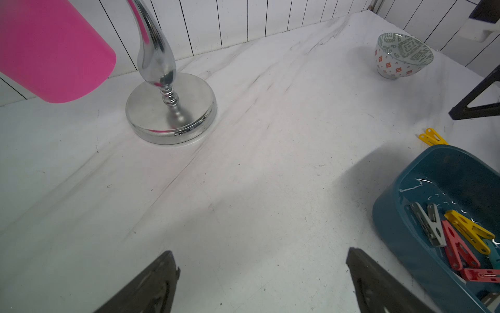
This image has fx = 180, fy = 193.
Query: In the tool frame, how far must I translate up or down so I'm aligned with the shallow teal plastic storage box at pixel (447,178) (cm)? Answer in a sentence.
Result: The gripper should go 6.2 centimeters down.
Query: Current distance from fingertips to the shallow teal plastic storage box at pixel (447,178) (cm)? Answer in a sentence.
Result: It measures 34.1 centimeters.
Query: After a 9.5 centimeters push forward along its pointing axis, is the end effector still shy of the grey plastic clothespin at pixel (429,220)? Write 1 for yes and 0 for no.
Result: 1
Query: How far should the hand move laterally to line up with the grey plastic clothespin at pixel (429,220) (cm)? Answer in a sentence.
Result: I'd say 24.5 centimeters right.
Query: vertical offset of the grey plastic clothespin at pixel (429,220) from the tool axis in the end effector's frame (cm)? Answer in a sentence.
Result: Go 9.8 centimeters down.
